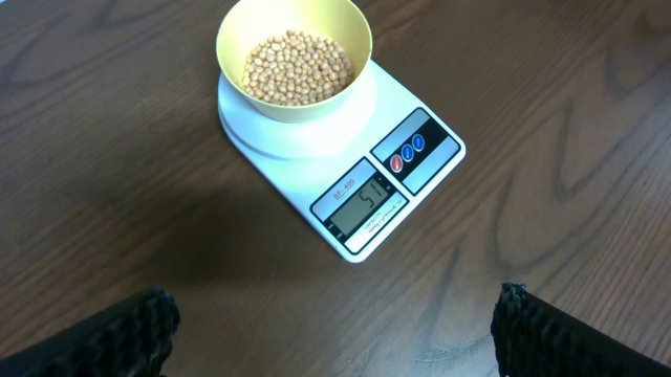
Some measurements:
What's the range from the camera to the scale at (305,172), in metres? 0.287 metres
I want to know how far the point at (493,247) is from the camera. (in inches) 11.5 inches
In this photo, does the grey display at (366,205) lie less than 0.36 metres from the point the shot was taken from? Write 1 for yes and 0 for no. 1
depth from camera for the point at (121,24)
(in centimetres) 36.6 centimetres
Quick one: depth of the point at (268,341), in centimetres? 26.5 centimetres
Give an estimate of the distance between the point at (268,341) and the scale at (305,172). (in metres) 0.138 metres
